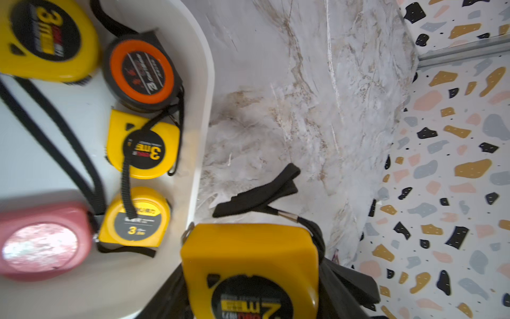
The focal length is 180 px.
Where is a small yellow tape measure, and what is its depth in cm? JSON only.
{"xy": [140, 231], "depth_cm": 17.8}
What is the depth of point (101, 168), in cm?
17.3
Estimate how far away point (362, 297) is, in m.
0.15
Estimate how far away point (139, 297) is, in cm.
16.7
